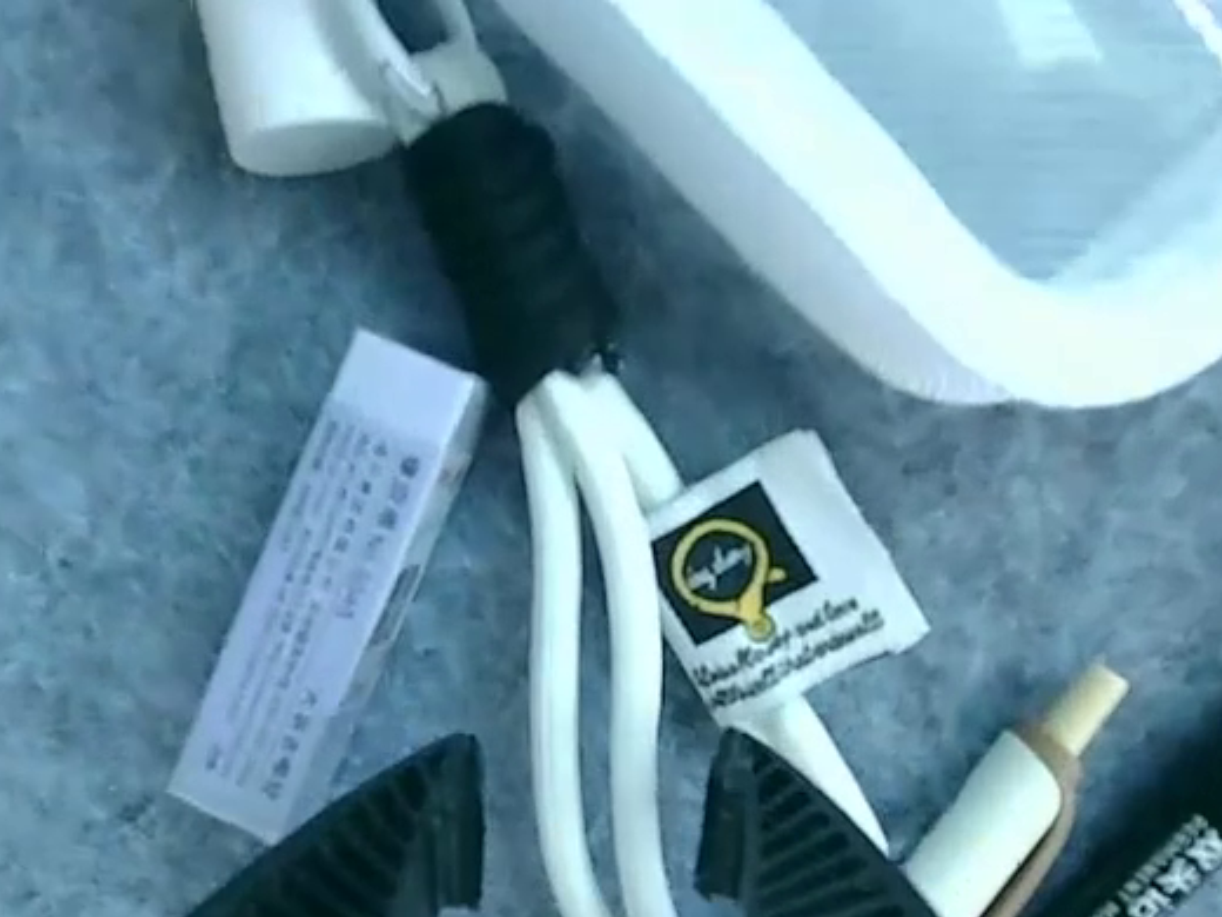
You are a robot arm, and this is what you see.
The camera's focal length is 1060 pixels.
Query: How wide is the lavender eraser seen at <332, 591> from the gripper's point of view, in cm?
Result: 1.9 centimetres
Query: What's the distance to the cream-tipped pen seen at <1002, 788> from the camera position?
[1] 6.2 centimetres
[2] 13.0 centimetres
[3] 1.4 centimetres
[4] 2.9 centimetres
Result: [2]
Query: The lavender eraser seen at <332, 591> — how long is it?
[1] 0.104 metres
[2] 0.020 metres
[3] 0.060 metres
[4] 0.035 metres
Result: [3]
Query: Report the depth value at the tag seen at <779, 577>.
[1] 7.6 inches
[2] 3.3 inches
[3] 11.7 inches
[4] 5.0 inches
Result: [4]
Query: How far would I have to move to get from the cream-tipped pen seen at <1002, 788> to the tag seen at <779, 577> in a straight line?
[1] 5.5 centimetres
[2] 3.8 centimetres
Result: [2]
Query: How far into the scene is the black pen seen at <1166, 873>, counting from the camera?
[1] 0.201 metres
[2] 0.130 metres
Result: [2]
